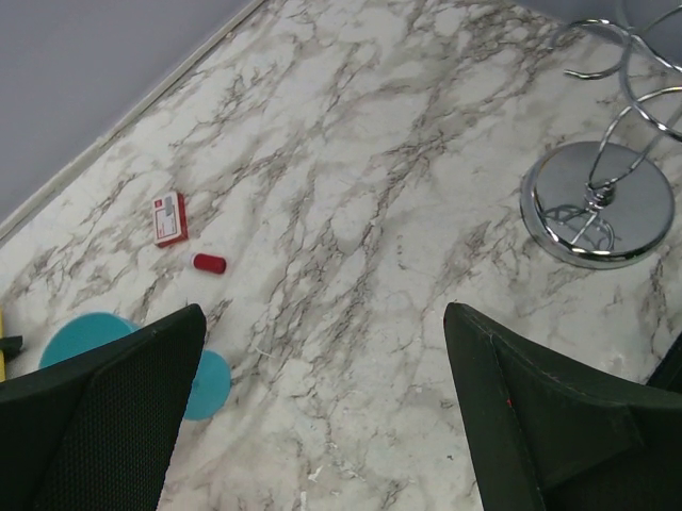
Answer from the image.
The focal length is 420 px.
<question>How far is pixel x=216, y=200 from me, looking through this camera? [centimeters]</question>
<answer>Close to 54 centimeters.</answer>
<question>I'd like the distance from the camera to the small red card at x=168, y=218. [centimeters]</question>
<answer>Roughly 53 centimeters.</answer>
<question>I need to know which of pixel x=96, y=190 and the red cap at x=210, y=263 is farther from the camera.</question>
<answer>Pixel x=96, y=190 lies farther out.</answer>
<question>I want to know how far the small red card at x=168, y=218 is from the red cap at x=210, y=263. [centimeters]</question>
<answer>9 centimeters</answer>
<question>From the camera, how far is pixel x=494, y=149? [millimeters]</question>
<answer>Roughly 495 millimeters from the viewpoint.</answer>
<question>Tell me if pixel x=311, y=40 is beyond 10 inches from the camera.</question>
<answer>Yep</answer>
